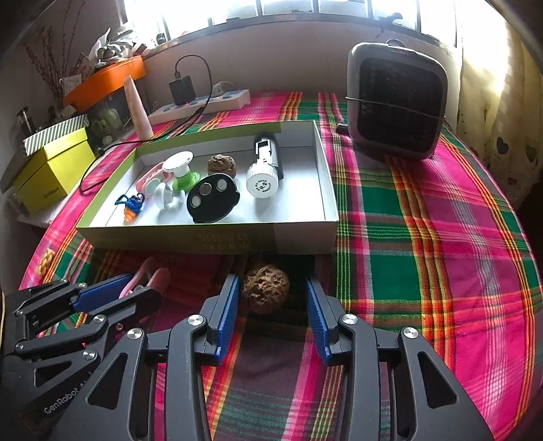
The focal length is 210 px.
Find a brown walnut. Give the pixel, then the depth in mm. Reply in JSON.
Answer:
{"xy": [265, 288], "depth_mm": 107}

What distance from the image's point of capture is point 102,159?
343 mm

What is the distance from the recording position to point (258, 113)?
0.338m

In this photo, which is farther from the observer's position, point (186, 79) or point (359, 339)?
point (186, 79)

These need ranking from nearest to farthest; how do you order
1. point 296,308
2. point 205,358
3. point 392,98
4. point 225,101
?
point 205,358, point 296,308, point 392,98, point 225,101

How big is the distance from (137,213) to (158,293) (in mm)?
117

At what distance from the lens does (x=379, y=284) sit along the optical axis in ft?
0.396

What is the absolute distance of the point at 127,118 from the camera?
17.28 inches

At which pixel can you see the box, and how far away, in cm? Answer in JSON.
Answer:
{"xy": [298, 233], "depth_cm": 12.4}

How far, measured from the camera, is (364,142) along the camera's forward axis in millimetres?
210

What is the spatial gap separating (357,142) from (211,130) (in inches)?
6.81

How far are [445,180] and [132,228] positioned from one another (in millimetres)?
319

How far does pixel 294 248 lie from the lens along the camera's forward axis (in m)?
0.136

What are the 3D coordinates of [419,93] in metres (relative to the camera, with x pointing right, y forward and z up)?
(0.153, 0.139, 0.137)

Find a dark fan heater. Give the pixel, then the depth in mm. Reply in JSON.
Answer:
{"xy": [396, 101], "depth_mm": 158}

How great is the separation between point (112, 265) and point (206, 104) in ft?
1.135

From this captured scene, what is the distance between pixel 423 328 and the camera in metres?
0.095

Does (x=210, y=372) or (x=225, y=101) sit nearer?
(x=210, y=372)

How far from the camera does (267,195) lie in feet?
0.586

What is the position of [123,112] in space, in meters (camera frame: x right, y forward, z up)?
(-0.418, 0.418, 0.327)
